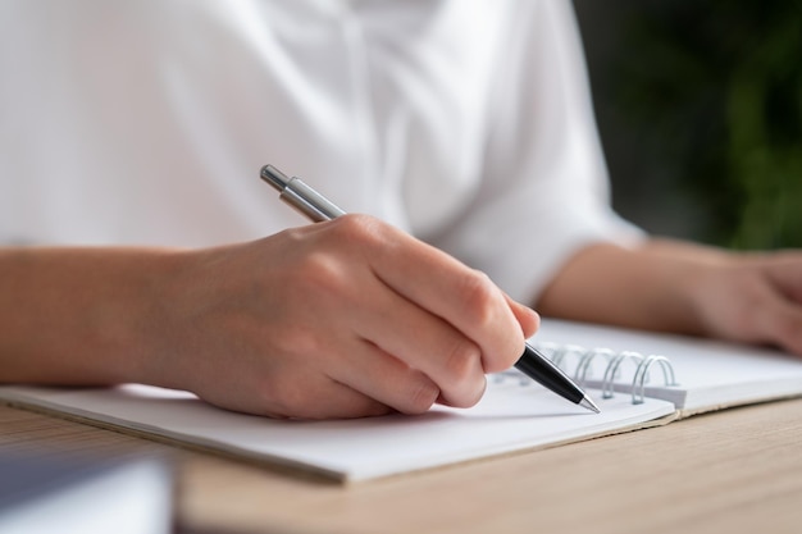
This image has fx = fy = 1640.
depth of the spiral binding at 610,368
a. 55.9 cm
b. 33.3 cm
a.
In this image, which is closer: the spot at 314,94 or the pen at 332,211?
a. the spot at 314,94
b. the pen at 332,211
b.
Can you measure the spot at 314,94 to the spiral binding at 610,368?
a. 52.2 cm
b. 27.2 cm
c. 7.4 cm
d. 14.2 cm
b.
whether the spot at 226,33 is farther from the viewer than the spot at 343,368
a. No
b. Yes
b.
Range to the spot at 222,30?
a. 124.7 cm
b. 72.0 cm
b.
